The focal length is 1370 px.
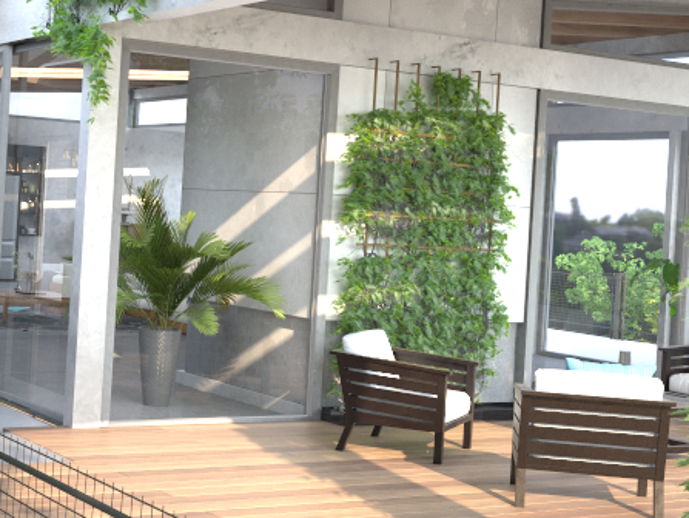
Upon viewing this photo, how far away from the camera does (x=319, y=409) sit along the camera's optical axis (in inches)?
404

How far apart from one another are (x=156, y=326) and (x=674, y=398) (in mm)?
3597

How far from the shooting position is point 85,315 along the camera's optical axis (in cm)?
908

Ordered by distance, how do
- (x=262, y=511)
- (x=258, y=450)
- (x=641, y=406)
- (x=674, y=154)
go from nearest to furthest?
(x=262, y=511), (x=641, y=406), (x=258, y=450), (x=674, y=154)

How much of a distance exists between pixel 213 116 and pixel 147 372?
1863 millimetres

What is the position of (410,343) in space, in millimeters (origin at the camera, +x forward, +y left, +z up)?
(10454, -489, -630)

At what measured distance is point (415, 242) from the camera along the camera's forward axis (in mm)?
10369

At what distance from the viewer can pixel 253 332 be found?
993cm

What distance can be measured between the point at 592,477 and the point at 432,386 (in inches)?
44.0

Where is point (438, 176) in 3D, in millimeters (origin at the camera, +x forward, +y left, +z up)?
(10645, -713, 637)

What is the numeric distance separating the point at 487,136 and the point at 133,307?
10.8 ft

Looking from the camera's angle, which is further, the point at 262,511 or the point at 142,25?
the point at 142,25

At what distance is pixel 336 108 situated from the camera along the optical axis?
1020cm

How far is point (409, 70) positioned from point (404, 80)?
0.09m

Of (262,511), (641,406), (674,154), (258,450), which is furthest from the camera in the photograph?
(674,154)

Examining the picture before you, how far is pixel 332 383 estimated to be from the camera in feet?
33.7

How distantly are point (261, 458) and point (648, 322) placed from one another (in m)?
4.97

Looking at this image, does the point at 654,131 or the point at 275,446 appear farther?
the point at 654,131

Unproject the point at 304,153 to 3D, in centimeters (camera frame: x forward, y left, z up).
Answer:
(1010, 30, 78)

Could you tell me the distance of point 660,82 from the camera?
12.1m

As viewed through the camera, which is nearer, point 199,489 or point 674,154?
point 199,489

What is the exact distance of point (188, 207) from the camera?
31.4ft

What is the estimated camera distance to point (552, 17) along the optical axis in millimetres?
11448
